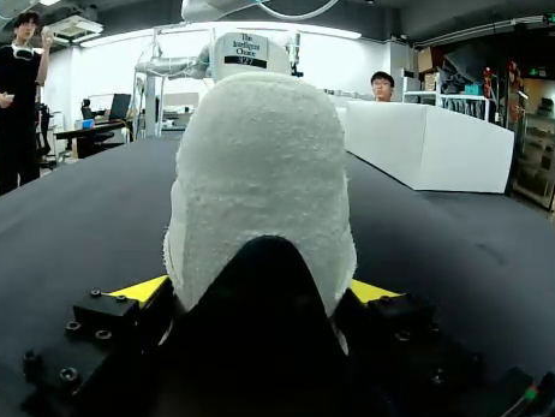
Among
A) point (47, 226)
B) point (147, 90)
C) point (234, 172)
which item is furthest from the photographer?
point (147, 90)

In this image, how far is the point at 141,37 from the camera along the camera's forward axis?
11.967ft

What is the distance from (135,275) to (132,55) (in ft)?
18.021

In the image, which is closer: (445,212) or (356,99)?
(445,212)

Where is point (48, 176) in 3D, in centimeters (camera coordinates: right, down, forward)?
(-42.7, -5.1, 32.6)

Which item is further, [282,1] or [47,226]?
[282,1]

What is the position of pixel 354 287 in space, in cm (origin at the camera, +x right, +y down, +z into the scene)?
(3.3, 3.3, 9.9)

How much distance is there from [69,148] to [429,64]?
23.325 feet

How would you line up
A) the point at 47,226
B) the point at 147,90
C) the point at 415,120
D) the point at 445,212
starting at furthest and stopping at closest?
1. the point at 147,90
2. the point at 415,120
3. the point at 445,212
4. the point at 47,226

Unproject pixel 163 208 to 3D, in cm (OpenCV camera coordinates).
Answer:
(-12.3, 0.1, 25.4)

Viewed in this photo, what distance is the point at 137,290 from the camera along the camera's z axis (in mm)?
88

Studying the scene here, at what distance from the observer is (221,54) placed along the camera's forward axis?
0.525ft

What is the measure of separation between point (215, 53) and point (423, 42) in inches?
217.88

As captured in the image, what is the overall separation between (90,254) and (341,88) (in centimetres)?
484.6

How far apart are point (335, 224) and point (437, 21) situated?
190.23 inches

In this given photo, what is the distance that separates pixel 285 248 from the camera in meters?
0.076

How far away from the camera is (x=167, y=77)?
5.575 feet

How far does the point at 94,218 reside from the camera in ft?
0.704

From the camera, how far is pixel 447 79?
108.05 inches

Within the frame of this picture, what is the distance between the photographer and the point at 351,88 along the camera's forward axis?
4.236 meters

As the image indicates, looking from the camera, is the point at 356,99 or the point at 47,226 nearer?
the point at 47,226

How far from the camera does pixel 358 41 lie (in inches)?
154.95

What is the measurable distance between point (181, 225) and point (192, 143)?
27mm
